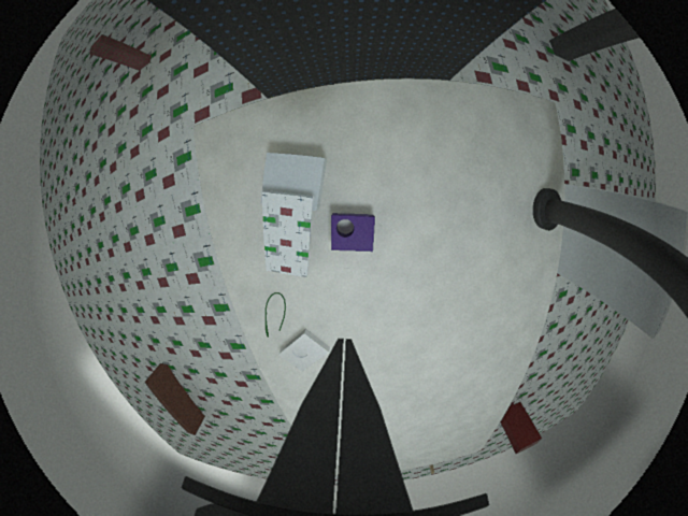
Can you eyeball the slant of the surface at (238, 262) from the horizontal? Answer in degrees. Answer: 0
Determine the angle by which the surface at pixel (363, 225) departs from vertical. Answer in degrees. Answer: 90
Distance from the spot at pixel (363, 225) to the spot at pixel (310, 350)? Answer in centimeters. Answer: 27.7
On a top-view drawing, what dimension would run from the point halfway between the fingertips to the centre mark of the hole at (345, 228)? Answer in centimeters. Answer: 1.2
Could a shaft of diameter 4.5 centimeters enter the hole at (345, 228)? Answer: nope
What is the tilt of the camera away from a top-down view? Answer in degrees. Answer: 19
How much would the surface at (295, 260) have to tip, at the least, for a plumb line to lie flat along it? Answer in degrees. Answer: 73
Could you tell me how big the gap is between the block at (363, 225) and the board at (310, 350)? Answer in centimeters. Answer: 18.1
